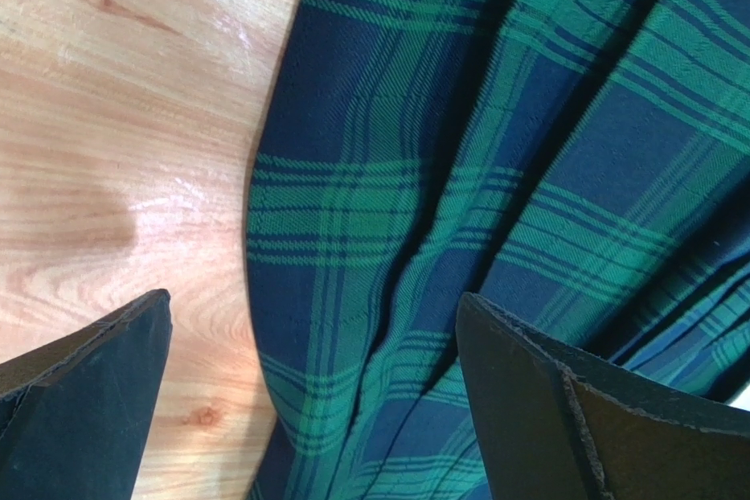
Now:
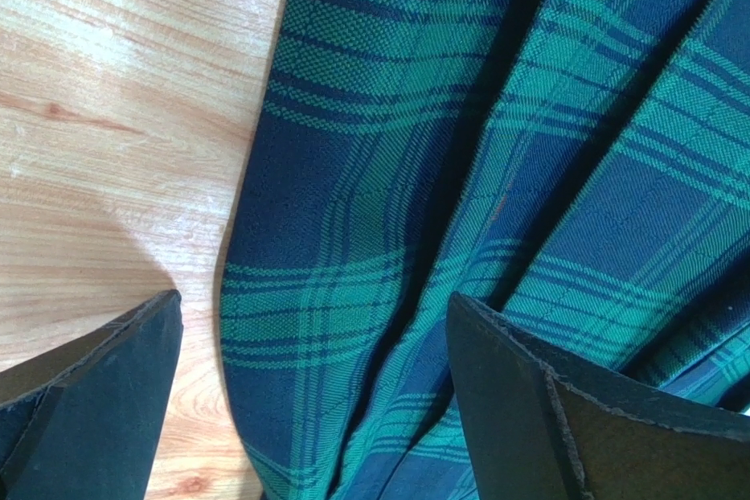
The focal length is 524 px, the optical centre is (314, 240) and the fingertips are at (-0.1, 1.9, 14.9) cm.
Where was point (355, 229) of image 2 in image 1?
[374, 131]
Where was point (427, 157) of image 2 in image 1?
[439, 71]
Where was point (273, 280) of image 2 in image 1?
[299, 173]
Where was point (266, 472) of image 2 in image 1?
[282, 386]
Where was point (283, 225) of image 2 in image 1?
[312, 114]
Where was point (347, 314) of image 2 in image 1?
[366, 219]
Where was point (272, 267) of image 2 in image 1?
[299, 158]
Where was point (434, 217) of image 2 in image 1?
[449, 126]
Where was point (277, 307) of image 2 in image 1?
[301, 203]
